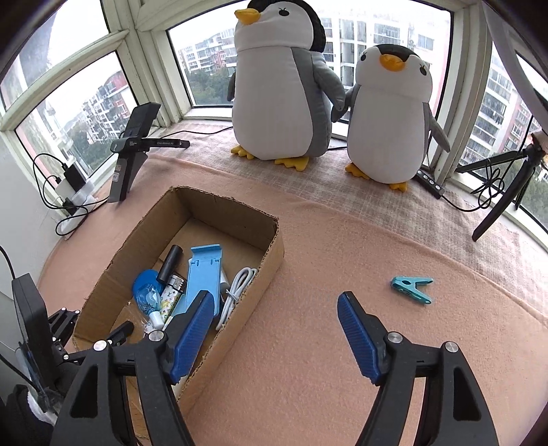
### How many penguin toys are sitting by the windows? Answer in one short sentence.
There are two penguin toys by the windows.

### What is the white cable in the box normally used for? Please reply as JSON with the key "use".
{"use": "connecting electronic devices to carry power or data"}

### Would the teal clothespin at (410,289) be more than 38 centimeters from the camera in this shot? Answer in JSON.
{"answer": false}

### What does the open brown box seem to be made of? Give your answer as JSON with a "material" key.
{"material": "cardboard"}

